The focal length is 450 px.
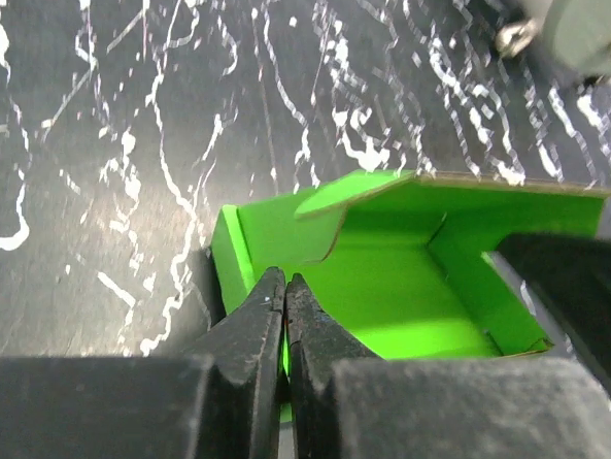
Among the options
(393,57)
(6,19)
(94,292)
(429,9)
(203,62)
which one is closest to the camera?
(94,292)

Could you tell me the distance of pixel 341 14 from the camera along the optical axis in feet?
1.01

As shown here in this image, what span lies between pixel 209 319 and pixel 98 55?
0.13m

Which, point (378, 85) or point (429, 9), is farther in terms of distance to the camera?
point (429, 9)

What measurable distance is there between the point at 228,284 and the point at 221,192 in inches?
1.98

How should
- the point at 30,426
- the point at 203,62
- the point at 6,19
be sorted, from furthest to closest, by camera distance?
the point at 203,62 > the point at 6,19 > the point at 30,426

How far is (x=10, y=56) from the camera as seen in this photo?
0.18m

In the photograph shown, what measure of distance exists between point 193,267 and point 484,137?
0.800 ft

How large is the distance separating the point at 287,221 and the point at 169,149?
0.268 feet

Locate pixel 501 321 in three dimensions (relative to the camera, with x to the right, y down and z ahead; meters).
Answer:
(0.096, 0.045, 0.221)

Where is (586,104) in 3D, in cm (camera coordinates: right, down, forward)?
(27.5, -12.2, 44.1)

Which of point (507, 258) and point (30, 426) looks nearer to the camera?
point (30, 426)

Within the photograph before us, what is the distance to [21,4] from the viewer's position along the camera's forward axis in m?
0.20

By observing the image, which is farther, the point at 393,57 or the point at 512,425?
the point at 393,57

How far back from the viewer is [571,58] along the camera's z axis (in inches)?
15.42

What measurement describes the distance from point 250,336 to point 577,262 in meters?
0.15

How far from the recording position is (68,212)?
0.549ft

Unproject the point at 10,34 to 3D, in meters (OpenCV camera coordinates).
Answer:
(-0.127, -0.084, 0.186)

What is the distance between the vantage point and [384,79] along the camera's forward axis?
300mm

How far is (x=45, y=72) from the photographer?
187 mm

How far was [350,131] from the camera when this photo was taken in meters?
0.26

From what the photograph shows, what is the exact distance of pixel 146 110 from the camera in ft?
0.67

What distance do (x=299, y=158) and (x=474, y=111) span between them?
17.2 centimetres
